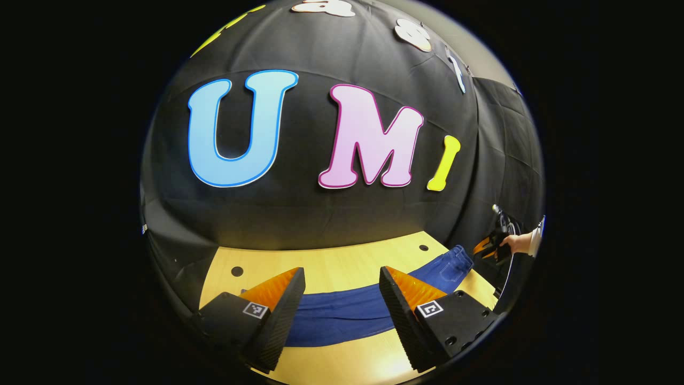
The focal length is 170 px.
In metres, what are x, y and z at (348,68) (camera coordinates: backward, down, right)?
(-0.315, -0.361, 0.018)

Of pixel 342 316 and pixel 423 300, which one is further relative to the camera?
pixel 342 316

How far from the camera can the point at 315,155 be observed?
417 mm

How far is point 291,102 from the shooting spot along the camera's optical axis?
0.33 meters

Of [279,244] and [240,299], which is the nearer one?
[240,299]

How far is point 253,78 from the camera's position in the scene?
0.840 ft

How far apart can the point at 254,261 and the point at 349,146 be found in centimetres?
53.2

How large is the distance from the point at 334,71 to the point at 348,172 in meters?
0.31

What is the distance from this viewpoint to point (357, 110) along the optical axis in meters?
0.38

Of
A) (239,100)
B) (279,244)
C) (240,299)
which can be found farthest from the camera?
(279,244)

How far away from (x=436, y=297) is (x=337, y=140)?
1.340 feet

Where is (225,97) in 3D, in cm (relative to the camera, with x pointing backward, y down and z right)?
(-25.7, -25.1, -26.1)

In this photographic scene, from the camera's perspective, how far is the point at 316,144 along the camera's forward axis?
401mm

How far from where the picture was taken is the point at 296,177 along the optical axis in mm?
434

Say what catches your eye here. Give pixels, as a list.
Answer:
- worktop (342,261)

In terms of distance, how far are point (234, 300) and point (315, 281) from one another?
48.9 centimetres

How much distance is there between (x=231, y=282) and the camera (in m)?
0.39

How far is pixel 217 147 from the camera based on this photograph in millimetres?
309
